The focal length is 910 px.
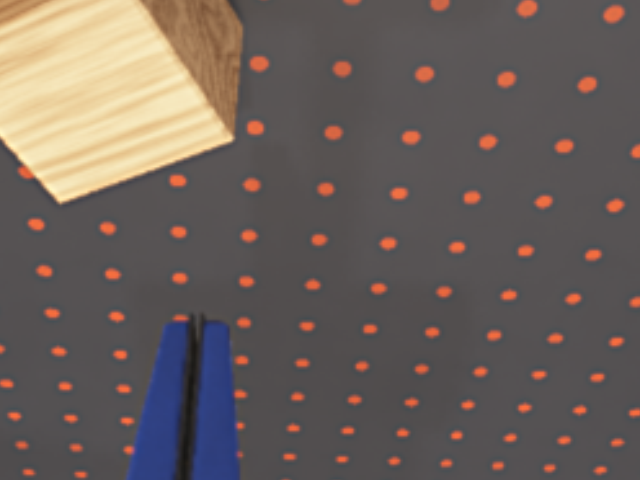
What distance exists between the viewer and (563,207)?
0.274m

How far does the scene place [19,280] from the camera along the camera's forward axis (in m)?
0.295

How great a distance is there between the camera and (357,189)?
10.53 inches

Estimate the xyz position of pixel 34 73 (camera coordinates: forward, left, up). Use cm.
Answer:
(18.0, 5.7, 3.3)

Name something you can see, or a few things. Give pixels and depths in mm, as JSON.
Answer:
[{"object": "cube", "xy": [96, 42], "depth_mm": 175}]

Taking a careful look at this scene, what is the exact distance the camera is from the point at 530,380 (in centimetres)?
34.0

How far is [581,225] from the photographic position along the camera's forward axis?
0.280 m

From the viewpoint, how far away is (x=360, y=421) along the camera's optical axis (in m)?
0.359

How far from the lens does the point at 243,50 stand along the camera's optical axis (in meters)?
0.231

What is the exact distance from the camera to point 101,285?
297 millimetres
